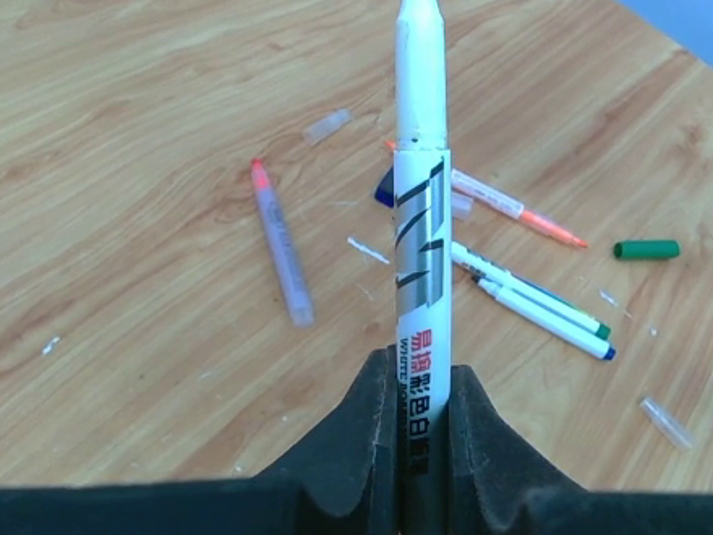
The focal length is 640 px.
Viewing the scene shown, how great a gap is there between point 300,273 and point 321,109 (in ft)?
0.421

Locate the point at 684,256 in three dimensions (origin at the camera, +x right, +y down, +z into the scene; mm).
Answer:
(211, -7, 387)

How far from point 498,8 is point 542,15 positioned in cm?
3.9

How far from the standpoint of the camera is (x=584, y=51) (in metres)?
0.494

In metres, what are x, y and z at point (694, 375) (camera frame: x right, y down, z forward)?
(0.191, 0.061, 0.337)

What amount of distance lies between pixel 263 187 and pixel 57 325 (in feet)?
0.392

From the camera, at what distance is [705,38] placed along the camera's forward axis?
0.558 metres

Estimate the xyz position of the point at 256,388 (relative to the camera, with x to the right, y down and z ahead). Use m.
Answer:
(-0.045, 0.055, 0.292)

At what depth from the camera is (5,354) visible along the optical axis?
0.928ft

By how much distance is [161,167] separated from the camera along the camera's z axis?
0.353 m

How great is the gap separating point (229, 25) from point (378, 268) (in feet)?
0.666

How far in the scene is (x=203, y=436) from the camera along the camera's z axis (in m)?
0.276

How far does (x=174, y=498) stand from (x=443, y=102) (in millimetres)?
83

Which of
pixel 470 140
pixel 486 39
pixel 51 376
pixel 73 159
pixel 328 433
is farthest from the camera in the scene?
pixel 486 39

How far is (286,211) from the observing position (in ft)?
1.153

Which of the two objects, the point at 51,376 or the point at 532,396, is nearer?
the point at 51,376

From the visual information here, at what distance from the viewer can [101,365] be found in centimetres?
28.7

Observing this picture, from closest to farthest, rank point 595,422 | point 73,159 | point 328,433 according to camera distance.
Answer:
1. point 328,433
2. point 595,422
3. point 73,159

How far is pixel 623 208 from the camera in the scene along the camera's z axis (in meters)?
0.402

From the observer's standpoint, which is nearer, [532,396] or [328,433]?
[328,433]

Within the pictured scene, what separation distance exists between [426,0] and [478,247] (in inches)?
10.60

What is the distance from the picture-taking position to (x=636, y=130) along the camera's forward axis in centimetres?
45.1

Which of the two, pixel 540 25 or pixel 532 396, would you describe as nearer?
pixel 532 396
